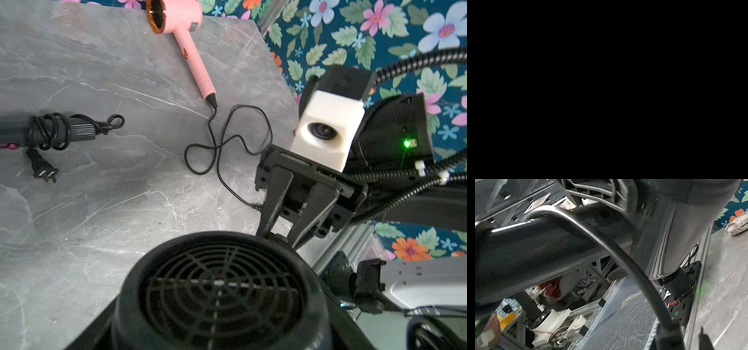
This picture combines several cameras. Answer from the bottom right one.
> Please determine whether the spot at pixel <525, 248> is closer to the camera than the spot at pixel <599, 345>. Return a boolean.
true
> Depth of the spot at pixel <734, 306> from the viewer? Round it. Reply in plain English.
The camera is 35 cm from the spot at pixel <734, 306>.
> Say the depth of the spot at pixel <628, 333>. Round it. Reply in plain English.
Depth: 60 cm.
